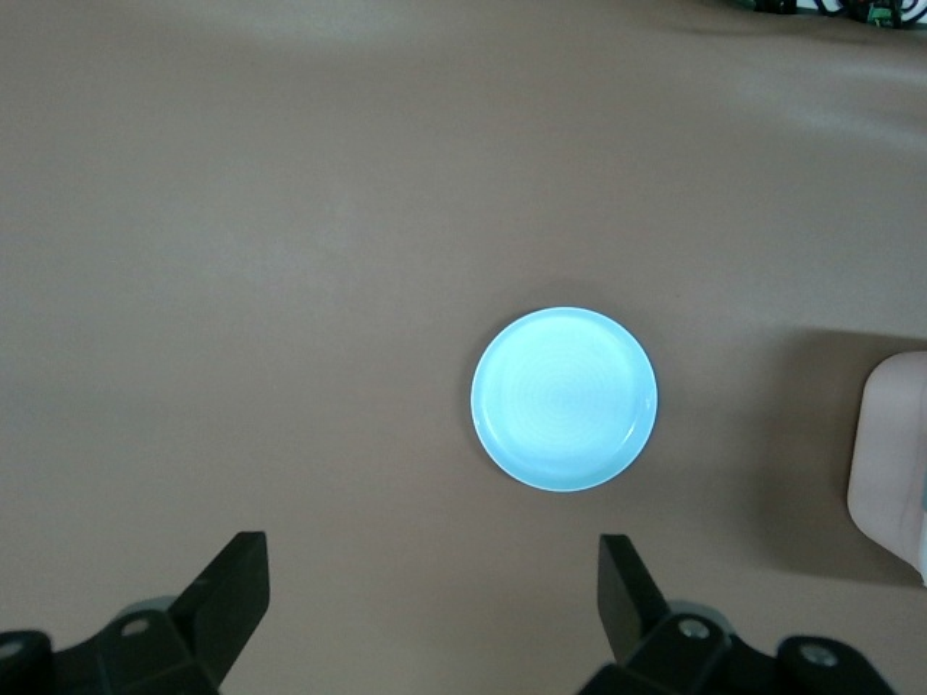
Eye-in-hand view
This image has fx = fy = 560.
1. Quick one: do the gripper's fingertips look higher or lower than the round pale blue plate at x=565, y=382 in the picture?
lower
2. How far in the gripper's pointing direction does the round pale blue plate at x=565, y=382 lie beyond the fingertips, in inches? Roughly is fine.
16
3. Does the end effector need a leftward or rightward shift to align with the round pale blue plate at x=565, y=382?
right
